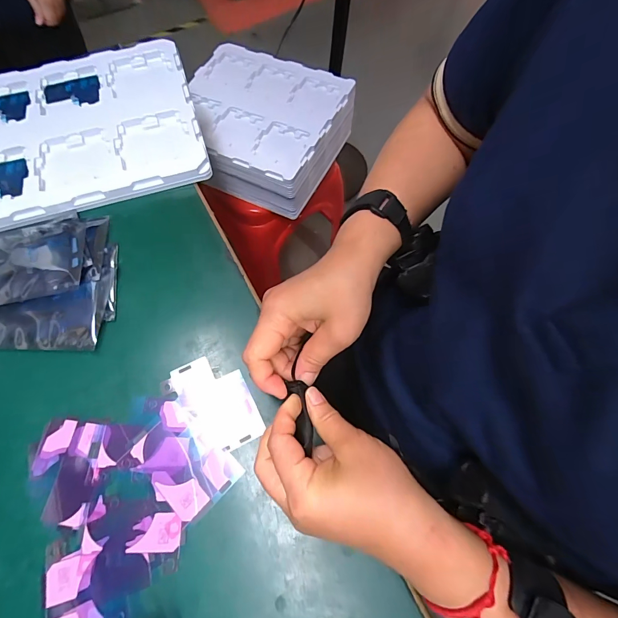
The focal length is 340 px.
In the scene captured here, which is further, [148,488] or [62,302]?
[62,302]

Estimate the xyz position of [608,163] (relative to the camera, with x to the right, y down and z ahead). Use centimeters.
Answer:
(14.2, -7.1, 17.9)

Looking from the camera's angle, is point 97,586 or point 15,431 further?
point 15,431

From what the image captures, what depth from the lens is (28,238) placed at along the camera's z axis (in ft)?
1.091

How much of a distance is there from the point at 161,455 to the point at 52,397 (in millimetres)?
118

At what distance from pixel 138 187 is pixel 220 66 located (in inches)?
19.60

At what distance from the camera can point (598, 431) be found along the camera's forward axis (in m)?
0.162

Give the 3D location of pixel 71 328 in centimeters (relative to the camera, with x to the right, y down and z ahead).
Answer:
(-23.4, 1.8, 31.2)

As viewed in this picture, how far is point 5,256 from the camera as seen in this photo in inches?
12.86

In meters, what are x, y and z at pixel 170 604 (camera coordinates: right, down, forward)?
(-0.102, 0.212, 0.246)

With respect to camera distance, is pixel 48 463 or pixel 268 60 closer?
pixel 48 463

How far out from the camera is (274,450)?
0.228m

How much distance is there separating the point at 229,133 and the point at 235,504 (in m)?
0.626

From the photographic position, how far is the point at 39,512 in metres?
0.259

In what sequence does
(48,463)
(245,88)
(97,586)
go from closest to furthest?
(97,586) < (48,463) < (245,88)

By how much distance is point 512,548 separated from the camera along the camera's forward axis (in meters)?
0.238

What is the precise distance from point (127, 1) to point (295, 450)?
2.584 metres

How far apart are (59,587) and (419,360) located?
0.321 meters

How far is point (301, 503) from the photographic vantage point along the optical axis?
20.6 cm

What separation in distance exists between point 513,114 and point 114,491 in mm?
387

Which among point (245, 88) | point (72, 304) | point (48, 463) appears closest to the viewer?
point (48, 463)

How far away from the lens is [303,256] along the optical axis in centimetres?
124.1

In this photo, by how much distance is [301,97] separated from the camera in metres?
0.673
